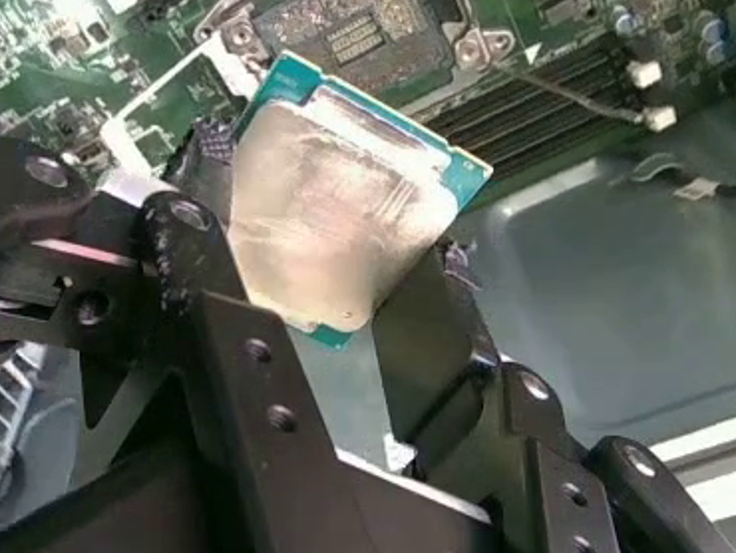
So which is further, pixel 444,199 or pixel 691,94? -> pixel 691,94
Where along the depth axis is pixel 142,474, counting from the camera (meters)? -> 0.072
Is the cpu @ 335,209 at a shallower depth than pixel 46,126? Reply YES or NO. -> YES
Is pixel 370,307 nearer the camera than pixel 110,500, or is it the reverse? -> pixel 110,500
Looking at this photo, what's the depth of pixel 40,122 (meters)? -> 0.300
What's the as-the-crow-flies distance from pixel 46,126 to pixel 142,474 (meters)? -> 0.265
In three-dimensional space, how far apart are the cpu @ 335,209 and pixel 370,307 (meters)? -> 0.024
